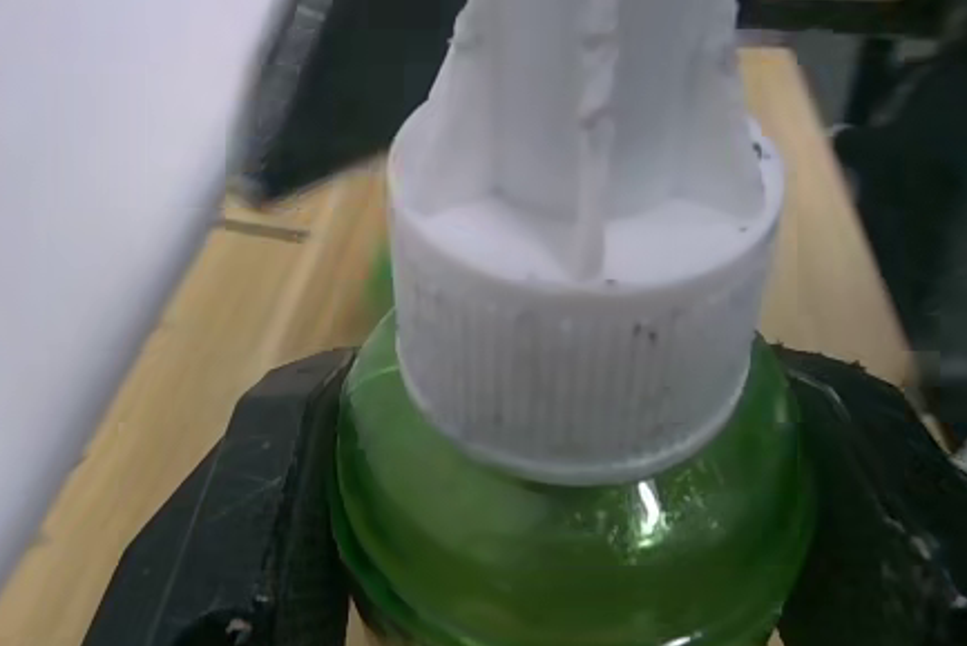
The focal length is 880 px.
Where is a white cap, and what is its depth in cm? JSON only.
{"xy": [588, 182], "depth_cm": 5.4}
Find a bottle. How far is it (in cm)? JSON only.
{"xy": [572, 506], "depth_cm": 6.1}
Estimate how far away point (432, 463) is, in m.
0.065
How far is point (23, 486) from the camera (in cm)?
27.7
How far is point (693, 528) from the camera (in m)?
0.063
